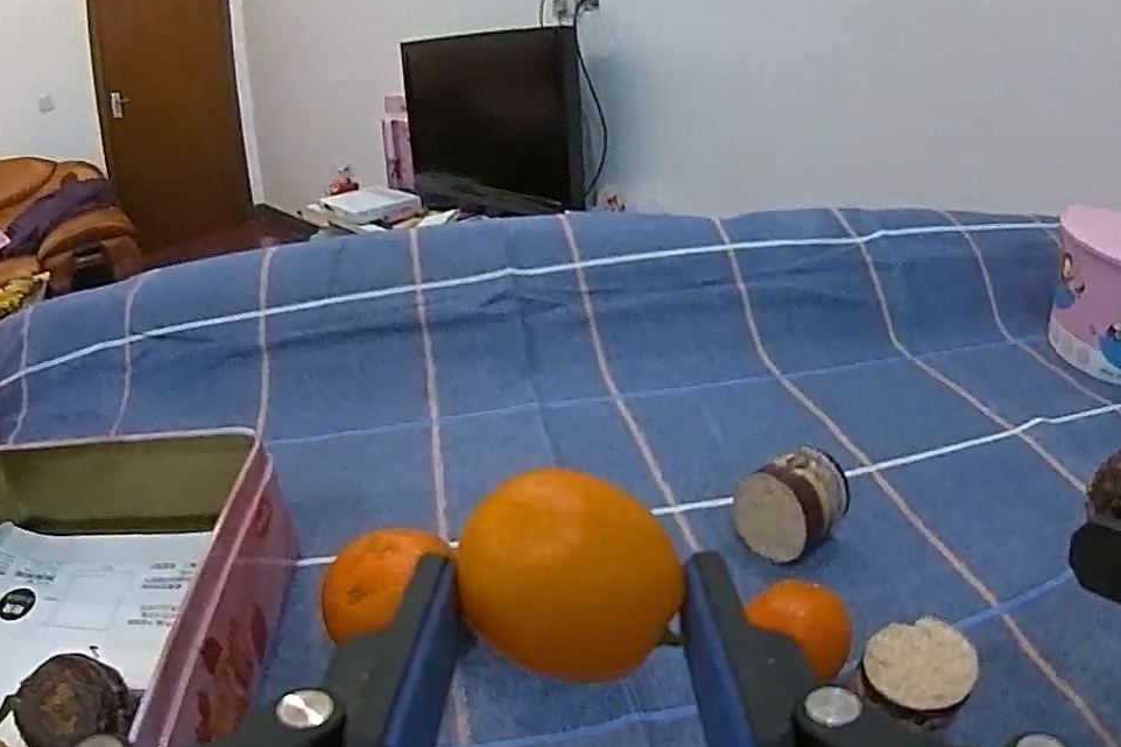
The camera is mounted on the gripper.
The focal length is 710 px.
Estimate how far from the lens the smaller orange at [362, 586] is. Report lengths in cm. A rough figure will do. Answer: Approx. 19 cm
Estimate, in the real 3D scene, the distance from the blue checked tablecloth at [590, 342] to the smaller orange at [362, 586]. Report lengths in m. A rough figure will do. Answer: Approx. 0.21 m
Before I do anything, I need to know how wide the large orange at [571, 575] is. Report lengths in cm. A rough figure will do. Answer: Approx. 4 cm
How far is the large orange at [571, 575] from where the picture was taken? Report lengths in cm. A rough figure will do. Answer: Approx. 11 cm
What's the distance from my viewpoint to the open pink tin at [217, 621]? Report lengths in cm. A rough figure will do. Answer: Approx. 17 cm
